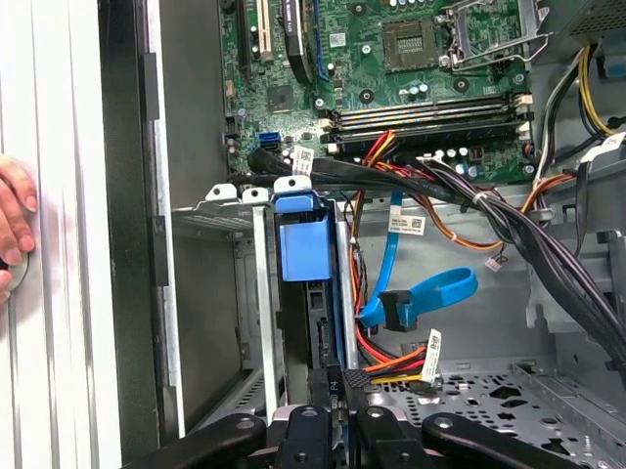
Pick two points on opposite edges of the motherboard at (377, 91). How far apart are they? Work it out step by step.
Real size: about 24.1 cm
Opposite edges: (225, 91), (528, 91)
Apparent size = 528 - 225 = 303 px
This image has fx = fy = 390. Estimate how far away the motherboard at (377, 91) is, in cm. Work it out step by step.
Depth = focal length * real size / apparent size = 390 * 24.1 / 303 = 31.0 cm
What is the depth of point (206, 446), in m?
0.096
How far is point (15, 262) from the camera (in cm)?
35.5
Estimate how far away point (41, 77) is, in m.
0.378
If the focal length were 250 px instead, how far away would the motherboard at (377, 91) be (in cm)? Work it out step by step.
Depth = focal length * real size / apparent size = 250 * 24.1 / 303 = 19.9 cm
